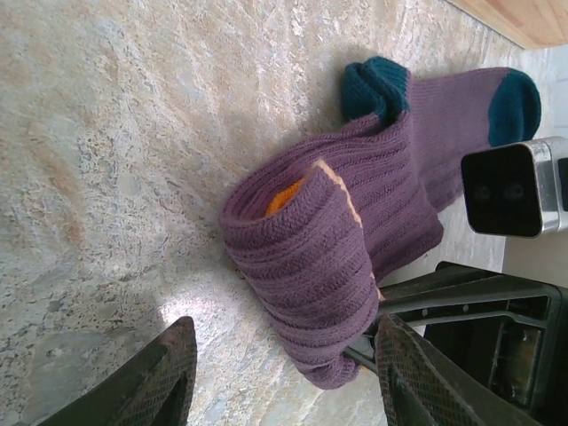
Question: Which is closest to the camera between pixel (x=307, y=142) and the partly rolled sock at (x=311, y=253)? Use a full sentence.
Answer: In the comparison between pixel (x=307, y=142) and the partly rolled sock at (x=311, y=253), the closer to the camera is the partly rolled sock at (x=311, y=253).

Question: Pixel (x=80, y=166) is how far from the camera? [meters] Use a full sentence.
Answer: The camera sees pixel (x=80, y=166) at a depth of 0.08 m.

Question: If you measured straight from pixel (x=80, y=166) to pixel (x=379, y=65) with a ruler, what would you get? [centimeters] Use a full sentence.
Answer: The distance from pixel (x=80, y=166) to pixel (x=379, y=65) is 12 cm.

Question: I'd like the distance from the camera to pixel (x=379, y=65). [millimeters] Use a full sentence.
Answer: The estimated depth of pixel (x=379, y=65) from the camera is 142 mm.

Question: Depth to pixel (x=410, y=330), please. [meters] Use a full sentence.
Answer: From the viewpoint of this photo, pixel (x=410, y=330) is 0.08 m away.

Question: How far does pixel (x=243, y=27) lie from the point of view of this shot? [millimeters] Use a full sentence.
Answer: Relative to the camera, pixel (x=243, y=27) sits at a depth of 109 mm.

